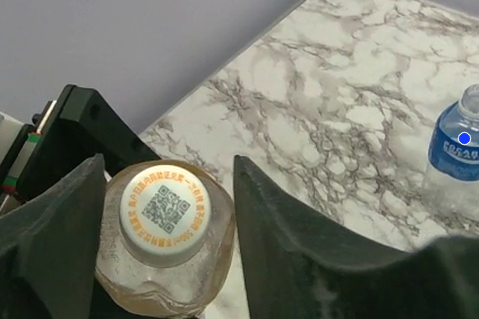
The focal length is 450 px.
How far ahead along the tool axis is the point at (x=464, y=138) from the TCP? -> 17.4 centimeters.
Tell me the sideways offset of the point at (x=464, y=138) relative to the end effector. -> Right 28.2 centimeters.
